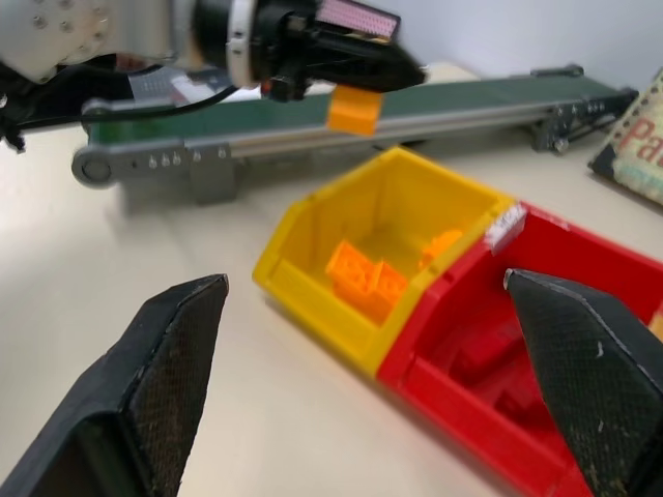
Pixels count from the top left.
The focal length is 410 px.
**Question:** Looking at the picture, what's the actual width of the block?
**Answer:** 2.9 cm

**Question:** Guess how far the block is from the lens.
**Answer:** 23.6 cm

